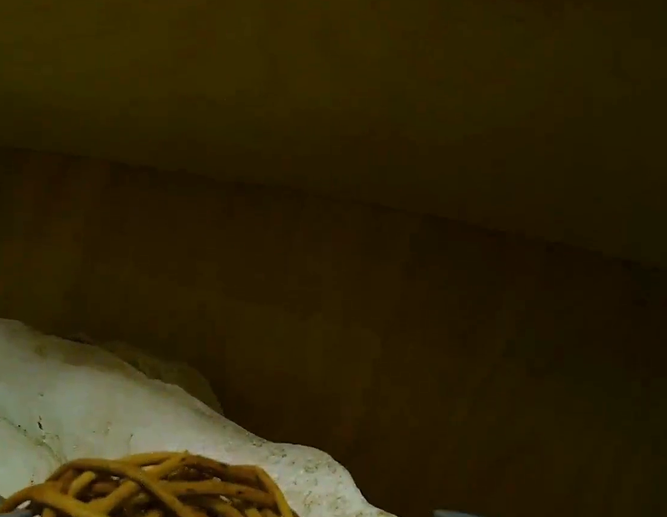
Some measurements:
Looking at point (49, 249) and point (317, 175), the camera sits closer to point (317, 175).
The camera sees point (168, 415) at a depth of 226 mm.
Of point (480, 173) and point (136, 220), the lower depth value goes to point (480, 173).
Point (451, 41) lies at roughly 158 mm from the camera.
